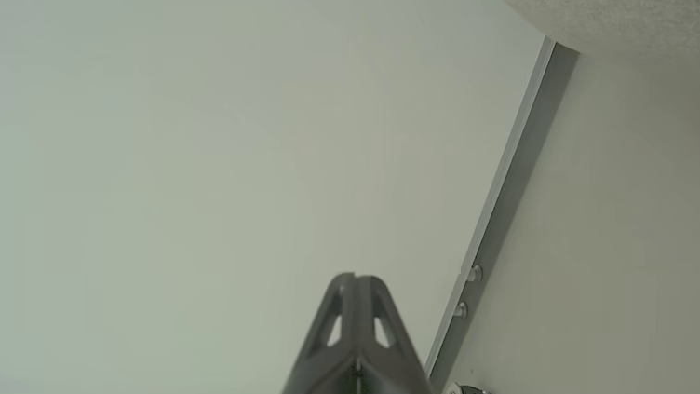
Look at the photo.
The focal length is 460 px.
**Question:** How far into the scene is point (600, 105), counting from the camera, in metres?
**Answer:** 0.742 m

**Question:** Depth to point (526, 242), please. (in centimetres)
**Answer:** 87.1 cm

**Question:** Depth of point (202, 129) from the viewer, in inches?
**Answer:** 27.9 in

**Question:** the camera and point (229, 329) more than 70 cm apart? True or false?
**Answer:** true

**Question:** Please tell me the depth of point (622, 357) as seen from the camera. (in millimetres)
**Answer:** 604 mm

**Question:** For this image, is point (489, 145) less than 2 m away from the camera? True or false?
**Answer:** true

